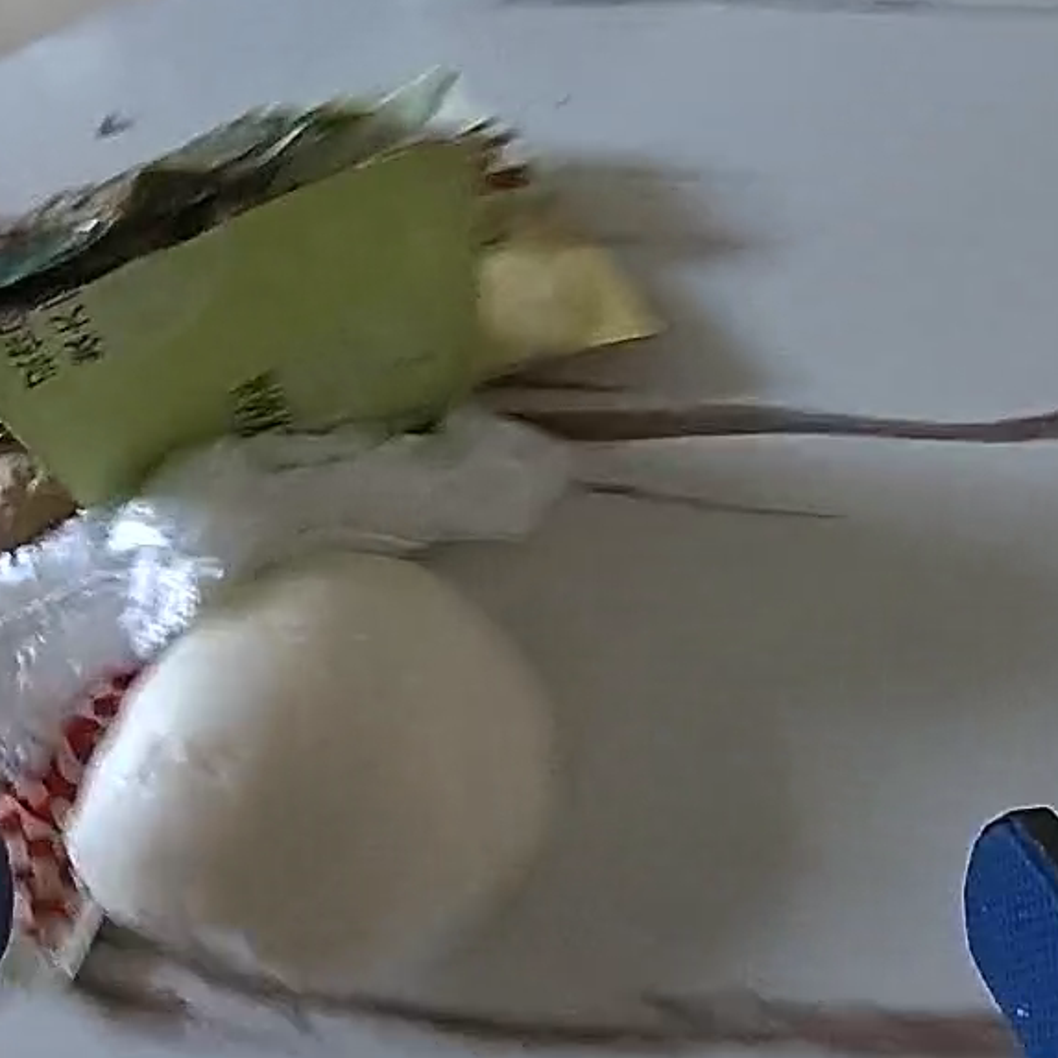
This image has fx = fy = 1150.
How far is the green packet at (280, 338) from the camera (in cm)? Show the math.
Real size ≈ 7.5 cm
Opposite edges: (22, 446), (474, 258)
Apparent size = √((474 − 22)² + (446 − 258)²) = 490 px
Distance from the camera = focal length × real size / apparent size = 1150 × 7.5 / 490 = 17.6 cm
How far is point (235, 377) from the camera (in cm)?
16.7
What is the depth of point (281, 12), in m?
0.392
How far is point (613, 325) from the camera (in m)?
0.222
